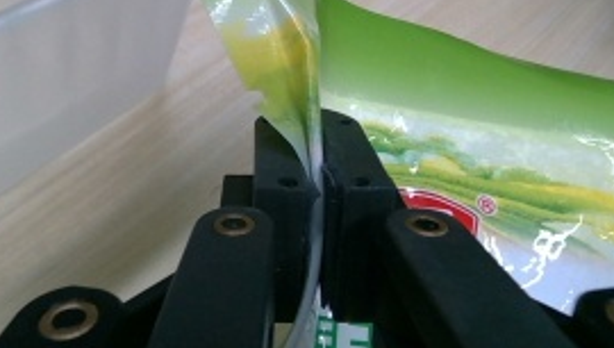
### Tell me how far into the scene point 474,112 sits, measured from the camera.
0.16 m

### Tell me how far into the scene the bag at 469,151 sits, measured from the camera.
0.16 m

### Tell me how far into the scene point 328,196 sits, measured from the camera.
0.09 m

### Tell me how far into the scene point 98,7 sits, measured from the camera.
0.12 m

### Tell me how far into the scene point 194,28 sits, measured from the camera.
0.22 m

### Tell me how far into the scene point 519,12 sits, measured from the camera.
0.31 m

